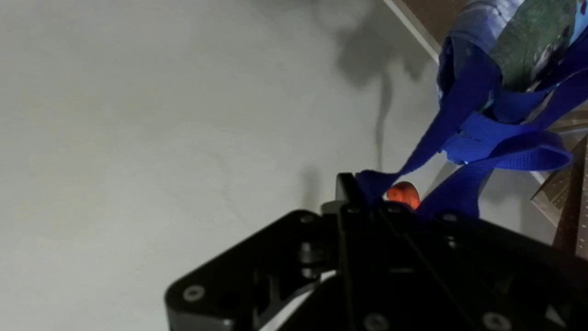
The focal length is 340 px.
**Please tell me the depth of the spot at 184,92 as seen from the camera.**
66.5 centimeters.

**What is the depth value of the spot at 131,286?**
48.8 centimeters.

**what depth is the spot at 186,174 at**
59.7 centimeters.

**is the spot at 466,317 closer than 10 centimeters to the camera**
Yes.

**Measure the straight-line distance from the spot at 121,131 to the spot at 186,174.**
12.8 centimeters.

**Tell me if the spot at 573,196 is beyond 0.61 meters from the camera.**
No.

